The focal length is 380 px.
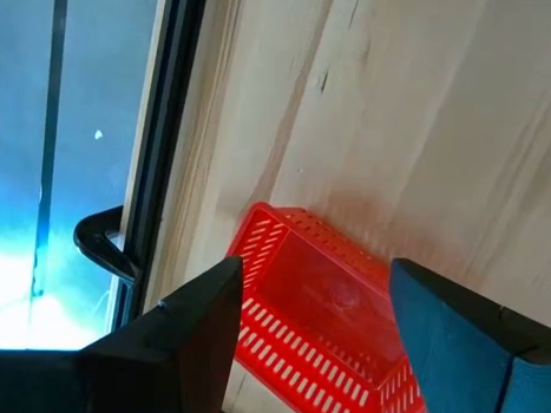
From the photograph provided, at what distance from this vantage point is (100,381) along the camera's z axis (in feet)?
0.124

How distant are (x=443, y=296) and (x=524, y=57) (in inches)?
7.49

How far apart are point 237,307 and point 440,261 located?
0.193 m

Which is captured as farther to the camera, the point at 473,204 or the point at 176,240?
the point at 176,240

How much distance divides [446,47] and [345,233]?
13.4 centimetres

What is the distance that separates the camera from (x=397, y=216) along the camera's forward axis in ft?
0.834

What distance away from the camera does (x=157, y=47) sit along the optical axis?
11.28 inches

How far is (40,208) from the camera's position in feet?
5.588

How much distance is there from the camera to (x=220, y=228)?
0.322 metres

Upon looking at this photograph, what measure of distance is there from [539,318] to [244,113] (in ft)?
0.790

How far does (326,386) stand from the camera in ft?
0.902

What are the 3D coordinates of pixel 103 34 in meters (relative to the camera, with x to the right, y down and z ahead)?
(-0.604, -0.603, 1.359)

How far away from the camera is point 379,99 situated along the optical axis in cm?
24.3

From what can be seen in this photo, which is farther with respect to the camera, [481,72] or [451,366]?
[481,72]

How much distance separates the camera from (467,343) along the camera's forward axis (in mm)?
69

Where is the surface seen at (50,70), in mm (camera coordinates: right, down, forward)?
(-876, -530, 1510)

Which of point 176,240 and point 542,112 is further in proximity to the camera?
point 176,240

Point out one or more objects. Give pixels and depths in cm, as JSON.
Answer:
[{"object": "lone red basket", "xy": [315, 307], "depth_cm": 29.5}]
